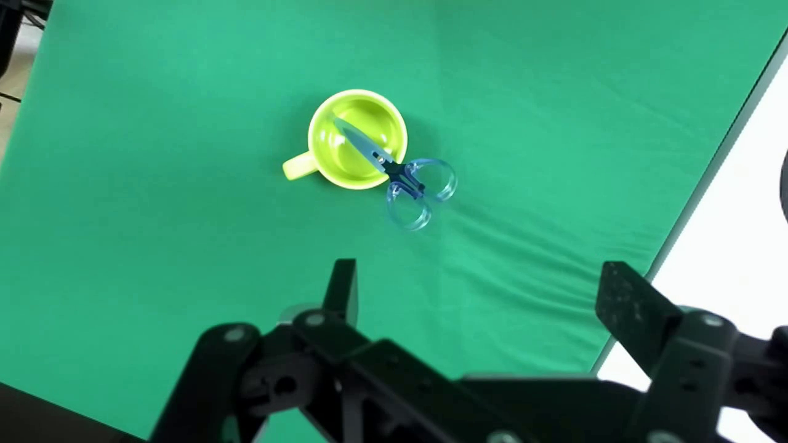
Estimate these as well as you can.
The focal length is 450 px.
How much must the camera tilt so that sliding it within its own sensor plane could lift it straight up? Around 81 deg
